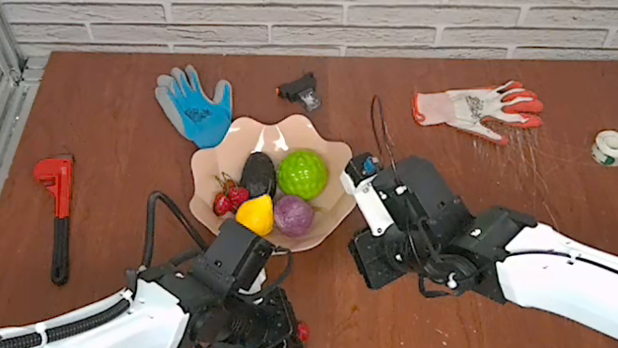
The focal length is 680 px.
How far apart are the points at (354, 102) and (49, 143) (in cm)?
52.2
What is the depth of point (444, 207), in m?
0.68
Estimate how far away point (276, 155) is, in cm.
107.7
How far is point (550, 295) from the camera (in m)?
0.58
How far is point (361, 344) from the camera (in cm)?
91.5
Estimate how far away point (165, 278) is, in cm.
64.9
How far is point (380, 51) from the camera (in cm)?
126.9
